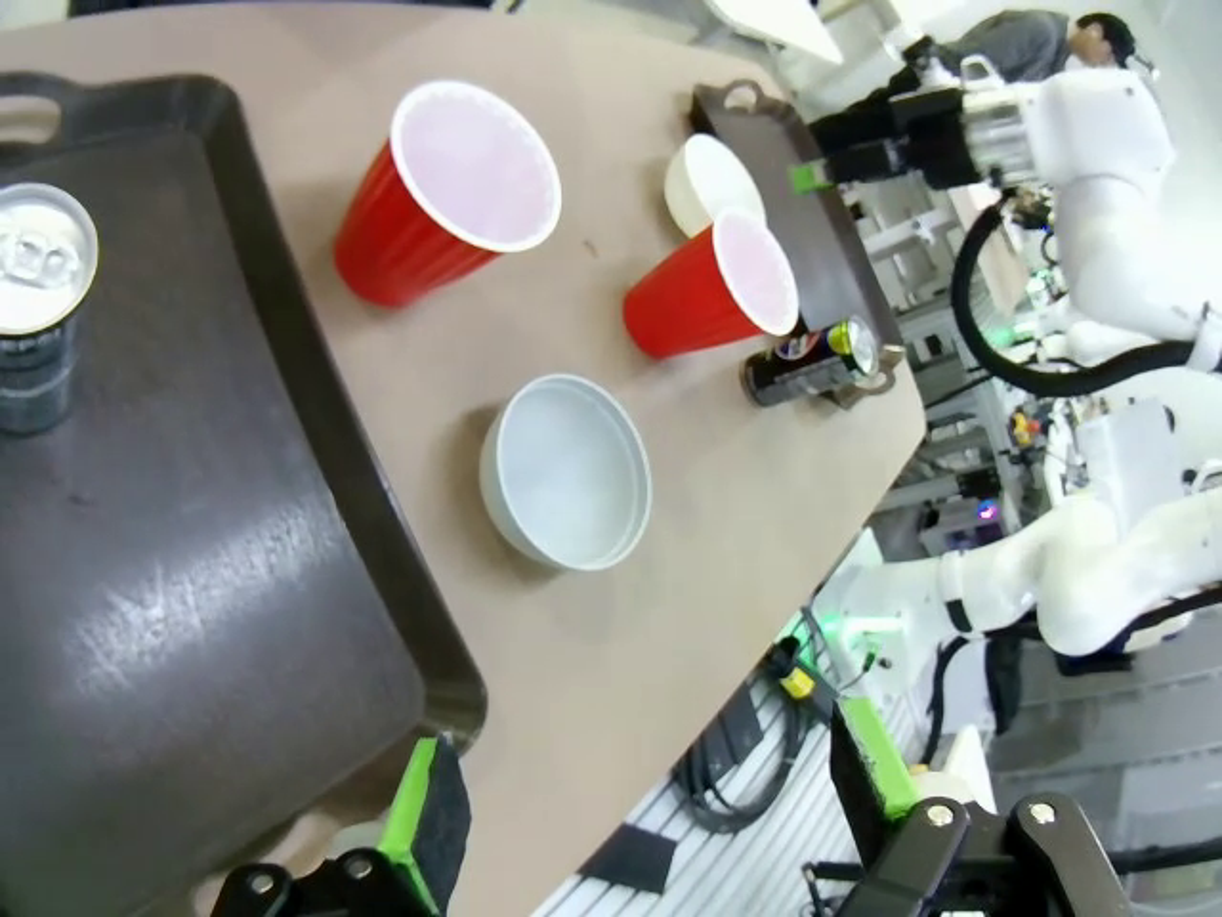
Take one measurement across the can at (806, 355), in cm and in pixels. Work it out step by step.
True size: about 5.6 cm
Endpoints: (800, 332), (818, 395)
Size in the image = sqrt((818 - 800)^2 + (395 - 332)^2) = 66 px
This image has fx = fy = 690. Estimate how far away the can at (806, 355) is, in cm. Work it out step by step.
Depth = focal length * true size / size in the image = 690 * 5.6 / 66 = 58.5 cm
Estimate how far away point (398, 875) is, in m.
0.09
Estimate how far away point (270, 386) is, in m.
0.33
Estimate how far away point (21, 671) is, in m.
0.21
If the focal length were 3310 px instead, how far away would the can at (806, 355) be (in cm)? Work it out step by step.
Depth = focal length * true size / size in the image = 3310 * 5.6 / 66 = 280.8 cm
